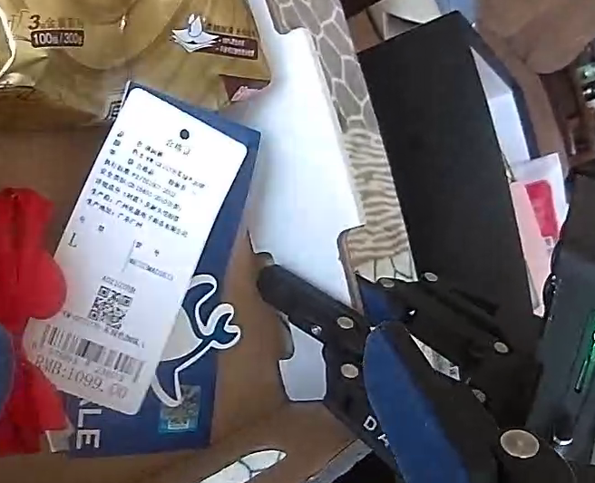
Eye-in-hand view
1. Tell me the distance from the camera to the surface at x=472, y=4. Use cm. Round it.
105 centimetres
2. From this vantage point, how far off is the surface at x=570, y=381? Use cm. Round it.
16 centimetres
3. When you look at this photo, can you tell me which of the two, the surface at x=39, y=475 or the surface at x=209, y=107, is positioned farther away from the camera that took it?
The surface at x=209, y=107
4. Give me the depth of the surface at x=235, y=136. Use cm. Round it.
21 centimetres
5. dist the surface at x=331, y=364 to the surface at x=392, y=101? Use cm. Round it.
31 centimetres
6. Tell me how far into the scene the surface at x=331, y=364 sits, measured from the camera. Use cm. Round it.
21 centimetres
7. The surface at x=392, y=101 — depth? Use cm. Round it.
47 centimetres
